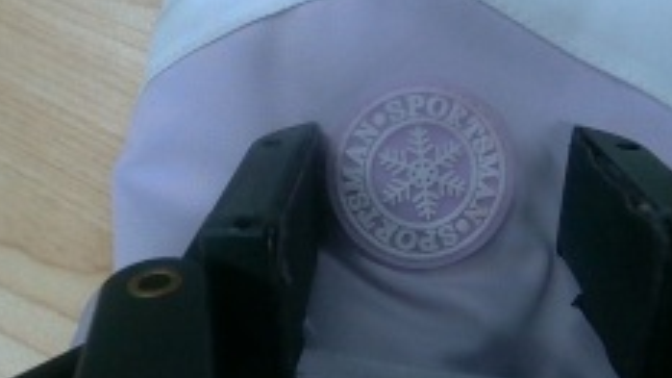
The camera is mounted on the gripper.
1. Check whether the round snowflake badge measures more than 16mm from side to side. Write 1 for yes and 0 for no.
1
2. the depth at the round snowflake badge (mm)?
95mm
